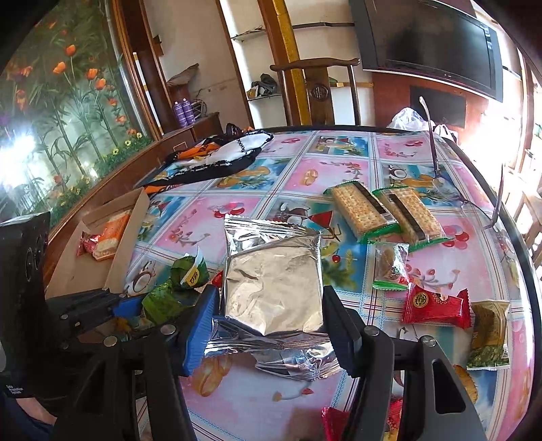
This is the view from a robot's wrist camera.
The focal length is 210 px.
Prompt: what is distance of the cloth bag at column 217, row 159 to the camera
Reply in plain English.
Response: That's 39.0 cm.

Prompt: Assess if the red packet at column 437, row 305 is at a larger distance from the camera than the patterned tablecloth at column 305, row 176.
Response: nope

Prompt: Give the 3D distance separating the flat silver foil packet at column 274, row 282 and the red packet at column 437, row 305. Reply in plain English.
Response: 13.3 cm

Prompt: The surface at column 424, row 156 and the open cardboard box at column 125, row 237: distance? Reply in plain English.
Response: The distance is about 53.3 cm.

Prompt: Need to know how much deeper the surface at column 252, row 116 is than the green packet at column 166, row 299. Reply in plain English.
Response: Approximately 118.6 cm.

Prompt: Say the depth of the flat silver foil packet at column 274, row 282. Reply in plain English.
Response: Its depth is about 10.9 cm.

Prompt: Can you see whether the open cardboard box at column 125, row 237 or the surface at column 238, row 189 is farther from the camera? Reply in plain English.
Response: The surface at column 238, row 189.

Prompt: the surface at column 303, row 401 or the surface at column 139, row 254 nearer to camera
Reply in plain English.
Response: Pretty sure it's the surface at column 303, row 401.

